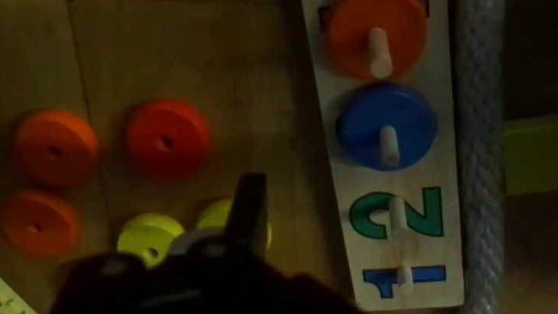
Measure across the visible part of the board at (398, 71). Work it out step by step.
Physical size ~ 5.4 cm
Edge pixels: (314, 79), (454, 66)
Size in the image = sqrt((454 - 314)**2 + (79 - 66)**2) = 141 px
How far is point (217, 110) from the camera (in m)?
0.249
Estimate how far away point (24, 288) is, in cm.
31.3
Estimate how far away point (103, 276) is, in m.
0.103
